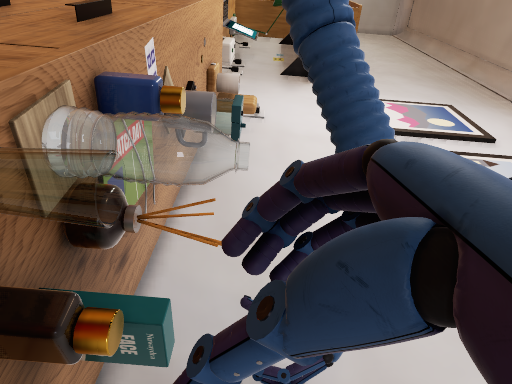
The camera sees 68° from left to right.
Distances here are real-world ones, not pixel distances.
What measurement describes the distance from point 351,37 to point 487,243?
0.513m

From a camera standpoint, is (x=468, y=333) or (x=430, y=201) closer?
(x=468, y=333)

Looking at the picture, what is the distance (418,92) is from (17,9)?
1.858m

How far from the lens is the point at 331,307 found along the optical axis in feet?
0.308

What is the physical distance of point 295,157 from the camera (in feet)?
3.897

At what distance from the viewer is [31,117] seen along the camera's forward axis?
315 mm

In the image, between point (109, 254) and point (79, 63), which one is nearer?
point (79, 63)

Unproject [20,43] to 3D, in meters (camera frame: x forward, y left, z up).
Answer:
(0.415, 0.259, 0.163)

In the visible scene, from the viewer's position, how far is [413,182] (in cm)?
10.0

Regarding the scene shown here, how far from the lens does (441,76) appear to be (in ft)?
7.792

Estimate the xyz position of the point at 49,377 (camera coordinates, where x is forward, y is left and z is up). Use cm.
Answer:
(38.9, 21.3, -19.1)

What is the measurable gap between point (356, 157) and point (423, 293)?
0.069 metres

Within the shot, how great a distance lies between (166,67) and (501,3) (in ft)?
7.982

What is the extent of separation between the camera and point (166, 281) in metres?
0.689

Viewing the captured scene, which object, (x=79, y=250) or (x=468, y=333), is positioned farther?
(x=79, y=250)

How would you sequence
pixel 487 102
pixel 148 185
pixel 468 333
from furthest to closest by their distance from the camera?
pixel 487 102 → pixel 148 185 → pixel 468 333

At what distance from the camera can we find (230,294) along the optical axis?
0.672m

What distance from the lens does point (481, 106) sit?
6.043 ft

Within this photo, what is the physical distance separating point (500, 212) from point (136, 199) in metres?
0.576

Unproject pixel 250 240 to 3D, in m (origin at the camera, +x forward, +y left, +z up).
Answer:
(0.201, 0.003, -0.026)

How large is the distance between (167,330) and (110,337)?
3.70 inches

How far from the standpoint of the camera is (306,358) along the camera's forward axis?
0.118m

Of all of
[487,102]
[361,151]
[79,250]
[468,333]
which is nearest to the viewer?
[468,333]
